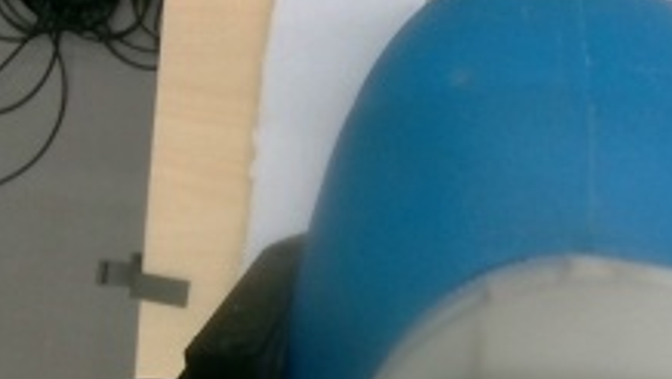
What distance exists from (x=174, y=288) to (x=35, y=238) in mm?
847

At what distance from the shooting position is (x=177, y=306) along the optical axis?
544mm

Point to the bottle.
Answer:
[553, 143]

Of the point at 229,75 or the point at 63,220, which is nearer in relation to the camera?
the point at 229,75

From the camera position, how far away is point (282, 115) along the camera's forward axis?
514mm

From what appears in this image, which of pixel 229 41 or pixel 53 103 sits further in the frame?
pixel 53 103

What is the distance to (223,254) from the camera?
535mm

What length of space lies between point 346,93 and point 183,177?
0.471ft

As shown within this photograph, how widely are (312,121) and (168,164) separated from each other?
4.77 inches

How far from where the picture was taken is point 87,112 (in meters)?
1.267

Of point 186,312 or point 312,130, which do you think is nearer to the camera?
point 312,130

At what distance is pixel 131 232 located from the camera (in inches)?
49.28

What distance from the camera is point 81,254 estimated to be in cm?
127.2

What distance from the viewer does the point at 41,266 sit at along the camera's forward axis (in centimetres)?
128.7

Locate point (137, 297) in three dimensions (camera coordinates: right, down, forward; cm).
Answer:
(-15.2, 8.5, 55.1)

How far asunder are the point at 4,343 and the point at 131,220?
0.325 meters

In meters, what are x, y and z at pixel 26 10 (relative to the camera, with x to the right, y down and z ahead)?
(-0.521, -0.304, 1.273)

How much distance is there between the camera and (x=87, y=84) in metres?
1.265
